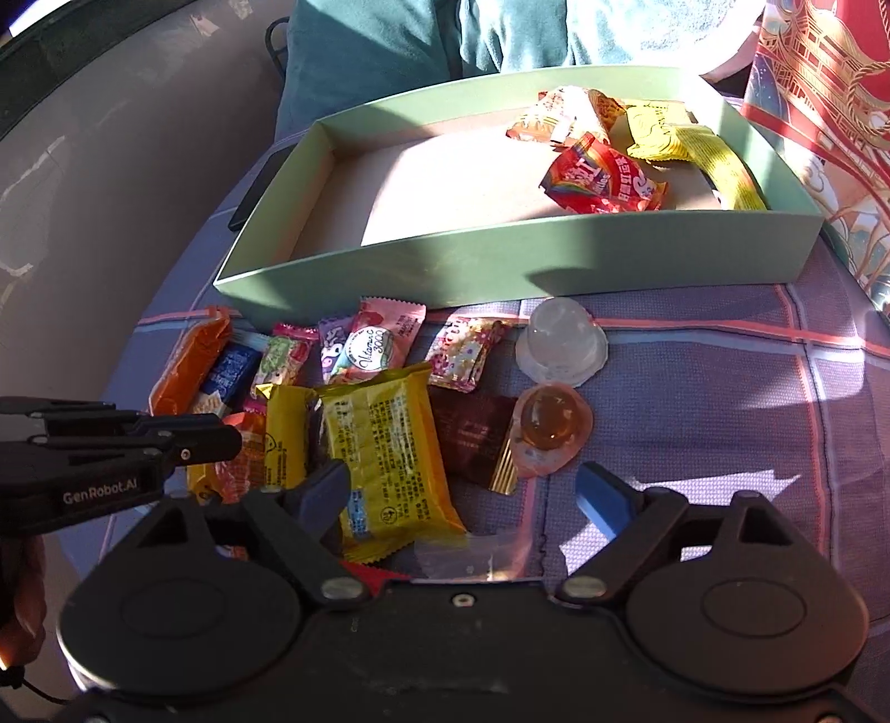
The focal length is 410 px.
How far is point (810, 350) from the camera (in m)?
0.17
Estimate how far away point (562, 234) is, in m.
0.19
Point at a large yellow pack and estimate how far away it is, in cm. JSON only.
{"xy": [390, 451], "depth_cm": 18.0}
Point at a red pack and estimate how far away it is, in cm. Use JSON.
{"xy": [607, 178], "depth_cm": 23.9}
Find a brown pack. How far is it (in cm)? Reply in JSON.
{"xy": [473, 440], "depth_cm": 19.4}
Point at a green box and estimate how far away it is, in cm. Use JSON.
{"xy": [501, 262], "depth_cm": 21.2}
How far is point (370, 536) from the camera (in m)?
0.17
